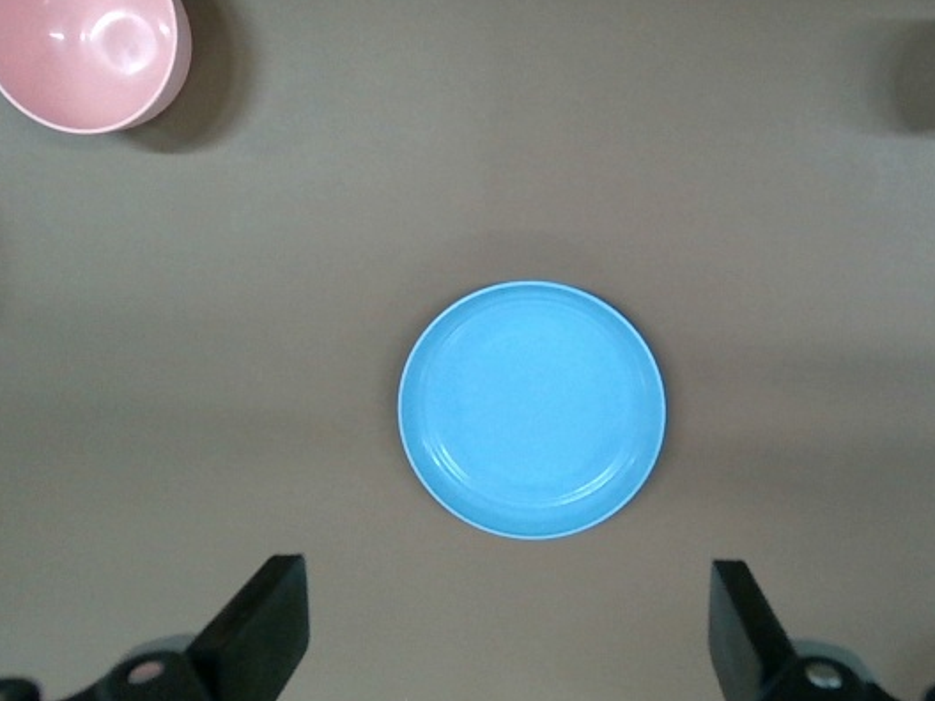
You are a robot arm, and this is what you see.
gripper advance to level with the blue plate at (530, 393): 14.1 inches.
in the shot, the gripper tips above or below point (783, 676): Above.
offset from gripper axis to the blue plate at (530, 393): 0.3 inches left and 1.3 inches down.
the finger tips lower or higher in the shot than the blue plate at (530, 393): Lower.
